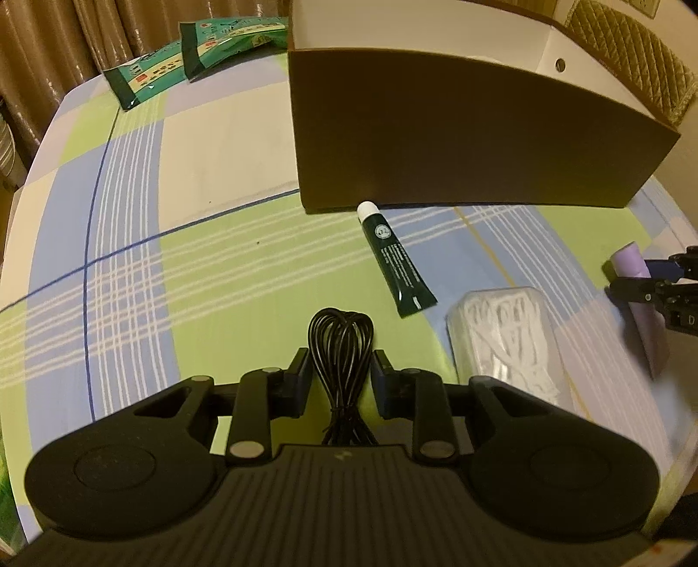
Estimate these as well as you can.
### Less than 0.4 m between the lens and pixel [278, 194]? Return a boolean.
True

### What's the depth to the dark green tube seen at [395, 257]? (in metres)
0.197 m

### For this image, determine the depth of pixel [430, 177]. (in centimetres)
20.4 cm

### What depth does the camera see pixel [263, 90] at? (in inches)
12.1 in

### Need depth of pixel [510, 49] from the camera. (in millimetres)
312 mm

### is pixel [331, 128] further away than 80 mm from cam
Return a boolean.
True

